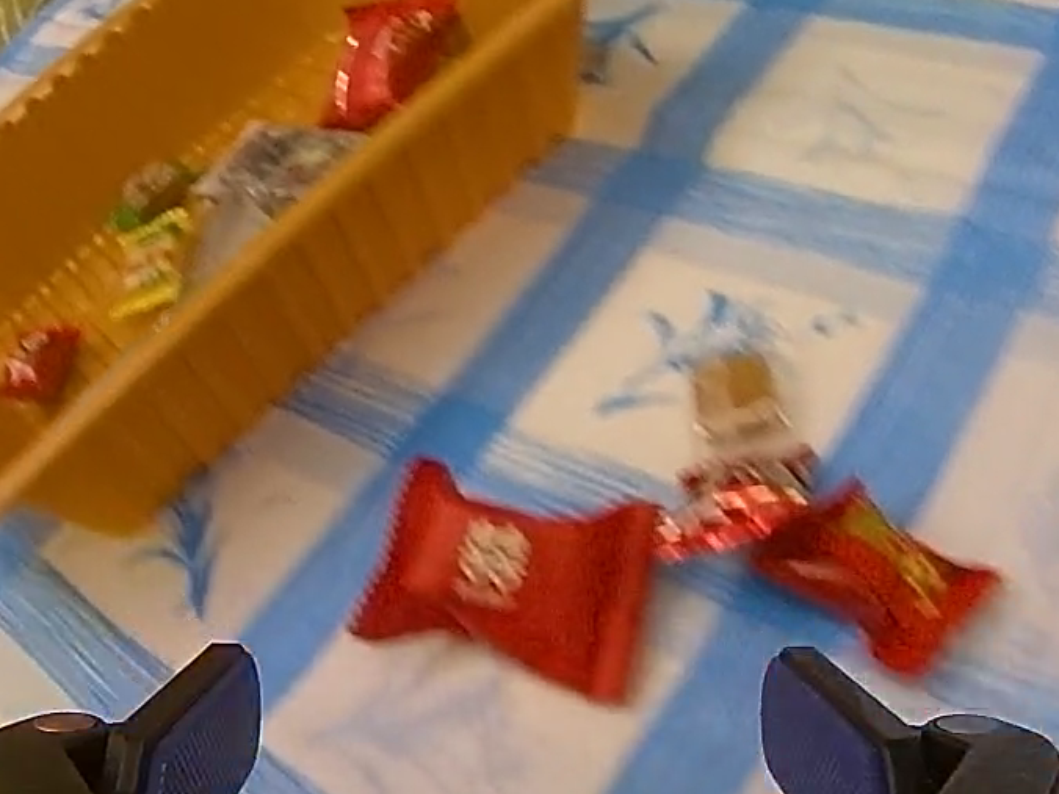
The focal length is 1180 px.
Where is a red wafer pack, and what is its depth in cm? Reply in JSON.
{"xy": [553, 594], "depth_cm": 25.8}
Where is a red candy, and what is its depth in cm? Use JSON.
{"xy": [397, 43], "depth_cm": 42.0}
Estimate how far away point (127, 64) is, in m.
0.456
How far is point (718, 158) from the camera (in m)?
0.367
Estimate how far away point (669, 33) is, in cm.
41.8
